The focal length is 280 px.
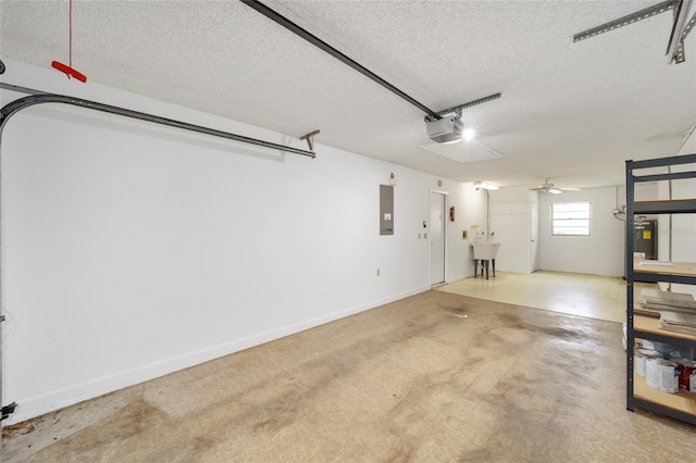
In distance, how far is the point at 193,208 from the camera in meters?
2.68

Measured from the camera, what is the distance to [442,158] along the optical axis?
4.45 m

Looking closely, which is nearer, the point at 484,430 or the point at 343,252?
the point at 484,430

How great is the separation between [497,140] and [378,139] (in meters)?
1.52

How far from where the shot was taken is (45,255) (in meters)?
2.02

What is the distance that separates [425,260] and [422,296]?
80cm

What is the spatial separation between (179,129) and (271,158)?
0.95m

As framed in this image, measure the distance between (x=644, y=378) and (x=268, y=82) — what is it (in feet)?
12.2

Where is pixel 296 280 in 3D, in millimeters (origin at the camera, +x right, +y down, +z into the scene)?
(-659, 631, 3514)

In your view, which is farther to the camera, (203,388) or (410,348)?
(410,348)

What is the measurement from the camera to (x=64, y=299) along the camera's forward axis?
6.83ft

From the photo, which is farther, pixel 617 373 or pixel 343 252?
pixel 343 252

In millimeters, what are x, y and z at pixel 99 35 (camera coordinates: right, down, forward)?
(-1481, -1170, 1642)

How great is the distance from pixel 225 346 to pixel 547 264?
9.01 m

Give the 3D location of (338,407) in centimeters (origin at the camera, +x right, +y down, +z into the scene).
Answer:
(-7, 131, 205)

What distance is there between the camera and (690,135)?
10.5 ft

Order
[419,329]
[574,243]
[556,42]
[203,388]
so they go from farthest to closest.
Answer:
[574,243] → [419,329] → [203,388] → [556,42]

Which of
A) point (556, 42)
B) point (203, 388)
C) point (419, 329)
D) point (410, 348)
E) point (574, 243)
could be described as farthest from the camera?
point (574, 243)

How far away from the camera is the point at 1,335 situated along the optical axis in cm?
183

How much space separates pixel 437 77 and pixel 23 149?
9.88ft

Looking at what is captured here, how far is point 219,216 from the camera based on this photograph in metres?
2.85

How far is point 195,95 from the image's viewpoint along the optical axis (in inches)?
94.2

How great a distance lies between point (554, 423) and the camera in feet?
6.13
